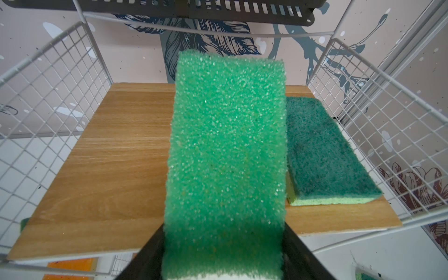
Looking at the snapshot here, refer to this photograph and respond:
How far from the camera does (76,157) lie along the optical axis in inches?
5.80

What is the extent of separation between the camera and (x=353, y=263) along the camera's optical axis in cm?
33.0

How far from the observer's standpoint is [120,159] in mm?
149

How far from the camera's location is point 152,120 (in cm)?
18.2

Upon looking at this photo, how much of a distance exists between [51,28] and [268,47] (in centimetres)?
47.2

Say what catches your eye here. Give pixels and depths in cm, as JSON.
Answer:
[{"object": "bright green sponge", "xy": [225, 145], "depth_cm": 8.1}, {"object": "dark green sponge", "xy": [325, 150], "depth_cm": 14.6}]

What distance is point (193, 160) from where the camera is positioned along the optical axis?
7.9 centimetres

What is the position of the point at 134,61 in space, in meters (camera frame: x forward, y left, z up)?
(0.384, 0.217, 0.171)

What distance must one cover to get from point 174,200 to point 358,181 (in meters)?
0.144

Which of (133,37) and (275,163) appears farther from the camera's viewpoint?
(133,37)

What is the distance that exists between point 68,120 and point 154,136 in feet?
1.560

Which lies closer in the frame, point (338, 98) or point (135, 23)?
point (135, 23)

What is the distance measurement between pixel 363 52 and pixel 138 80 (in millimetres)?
639

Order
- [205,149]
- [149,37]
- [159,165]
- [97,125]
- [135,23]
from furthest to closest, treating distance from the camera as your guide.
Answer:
1. [149,37]
2. [135,23]
3. [97,125]
4. [159,165]
5. [205,149]

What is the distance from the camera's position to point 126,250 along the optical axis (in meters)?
0.110

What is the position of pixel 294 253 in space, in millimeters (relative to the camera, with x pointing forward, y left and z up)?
(71, -32, -49)

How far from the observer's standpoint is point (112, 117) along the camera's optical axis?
0.181 metres

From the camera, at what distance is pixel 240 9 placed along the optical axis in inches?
8.93
